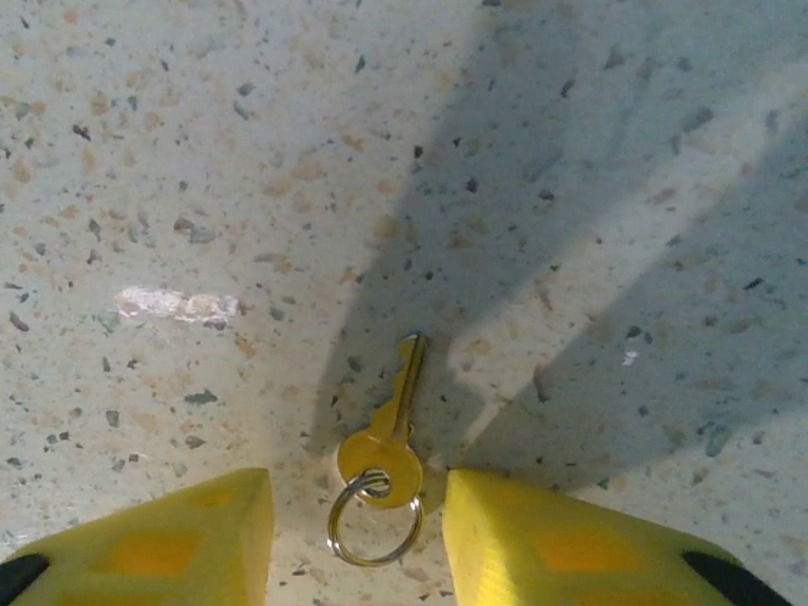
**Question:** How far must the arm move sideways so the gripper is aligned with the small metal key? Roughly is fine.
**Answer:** The arm's lateral step to align the jaws with the small metal key is 5 millimetres right.

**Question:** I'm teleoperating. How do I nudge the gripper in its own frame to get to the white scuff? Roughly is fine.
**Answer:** Along the gripper's own axes, the white scuff is offset from the fingertips by 29 millimetres left, 30 millimetres up and 11 millimetres forward.

